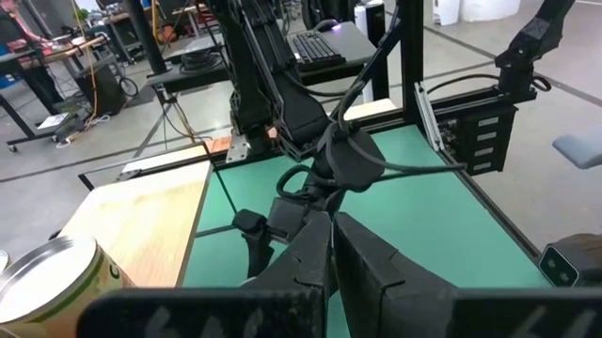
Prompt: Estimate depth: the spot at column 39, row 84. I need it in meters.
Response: Its depth is about 3.525m.

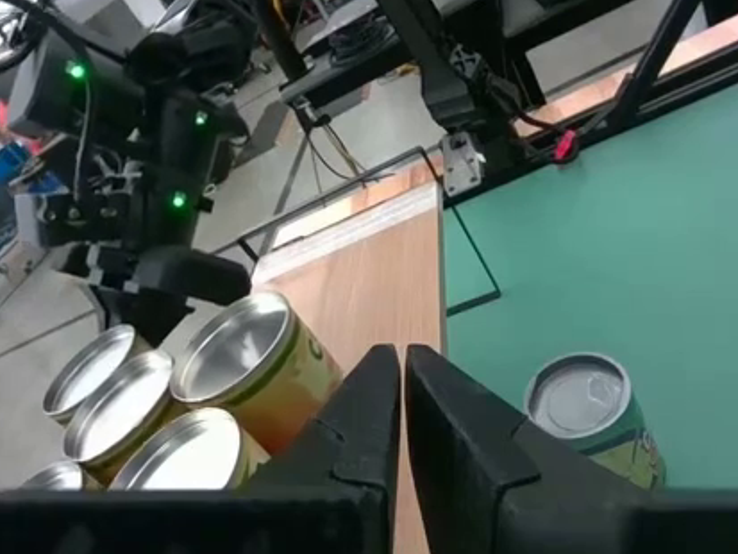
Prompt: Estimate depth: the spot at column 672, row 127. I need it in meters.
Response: Its depth is about 0.641m.

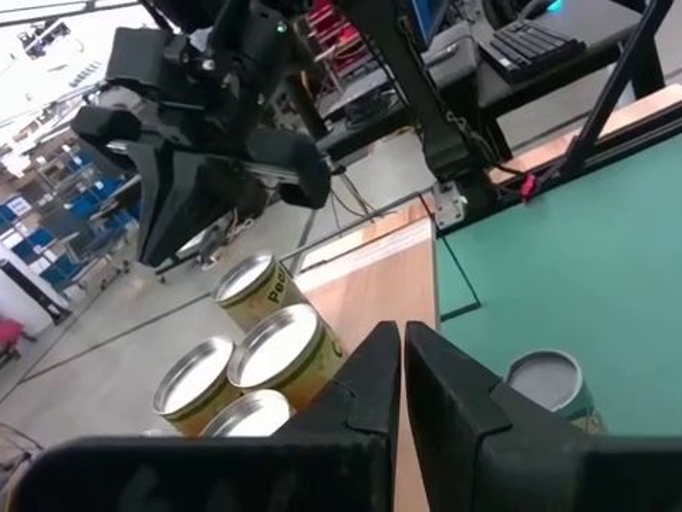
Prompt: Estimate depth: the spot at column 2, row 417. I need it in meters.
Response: Its depth is about 3.997m.

